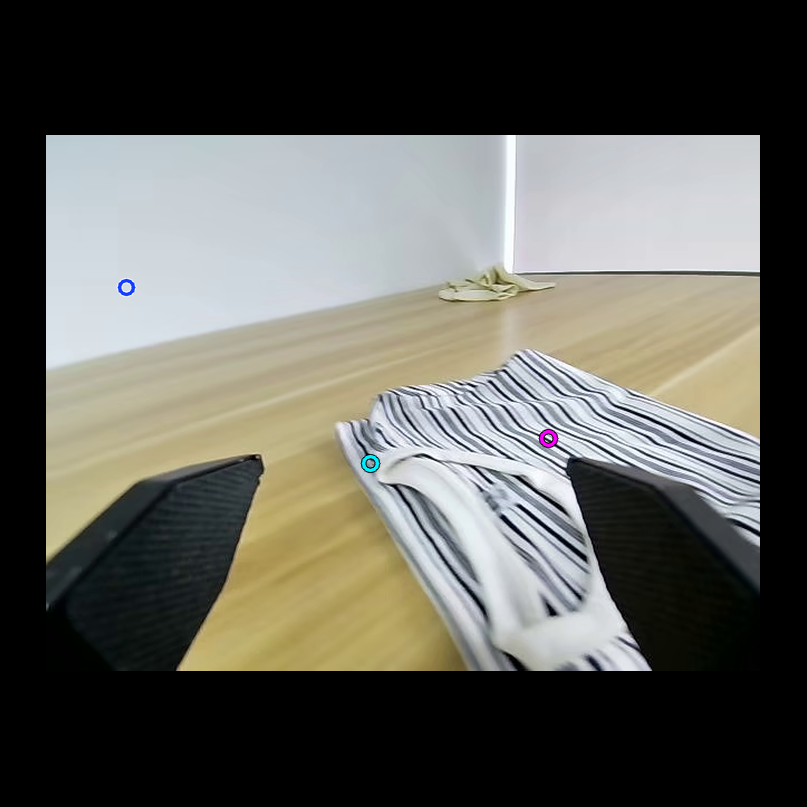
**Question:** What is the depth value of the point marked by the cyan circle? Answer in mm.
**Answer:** Around 238 mm.

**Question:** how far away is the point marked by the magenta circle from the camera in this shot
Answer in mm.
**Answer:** Somewhere near 250 mm.

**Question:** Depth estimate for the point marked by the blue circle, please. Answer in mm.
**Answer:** 543 mm or so.

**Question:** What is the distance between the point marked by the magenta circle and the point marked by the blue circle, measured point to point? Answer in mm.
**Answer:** About 671 mm, straight-line.

